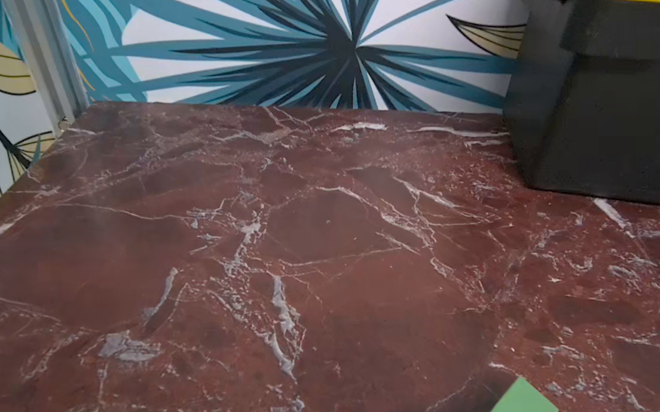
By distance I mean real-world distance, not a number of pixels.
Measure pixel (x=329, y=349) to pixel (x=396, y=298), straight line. ~54 mm.
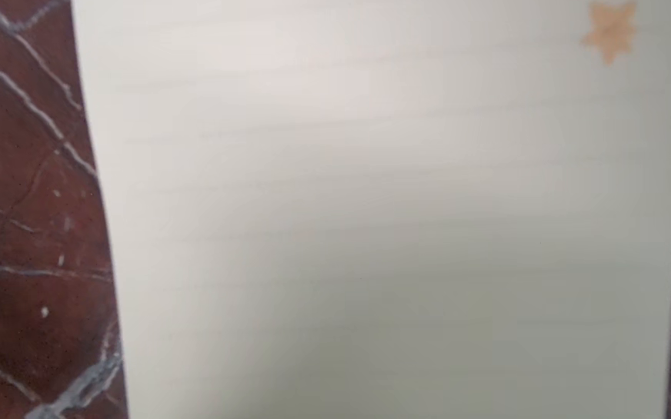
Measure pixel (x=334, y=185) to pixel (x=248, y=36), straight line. ~25 mm.
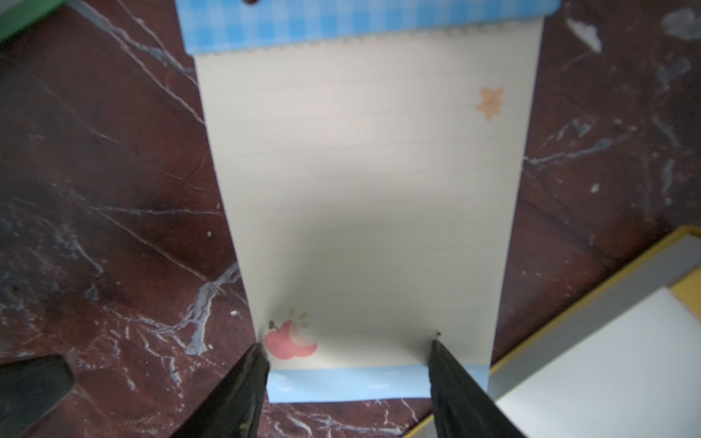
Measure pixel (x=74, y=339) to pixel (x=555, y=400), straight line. ~222 mm.
